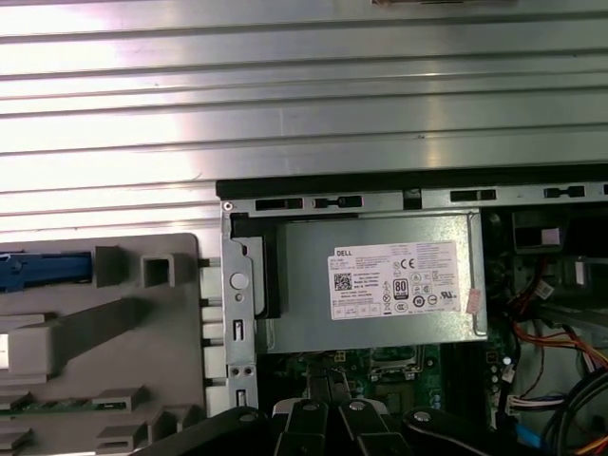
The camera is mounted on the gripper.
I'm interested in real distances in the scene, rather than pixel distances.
### how far is it point [373, 340] to point [219, 374]
8.3 in

### how far is it point [304, 433] to point [479, 162]
14.3 in

### how far is it point [514, 192] to point [436, 127]
7.5 in

### Are the camera and point [219, 374] more than 30 in apart? (Y/N)
N

### Of point [479, 162] and point [304, 433], which is a longer way from the camera?
point [479, 162]

### At what distance from the camera does point [514, 192] appear?
8.5 in

### Identify whichever of point [347, 92] and point [373, 340] lies farther from the camera.
point [347, 92]

### From the camera, how far is point [436, 127]?
15.2 in

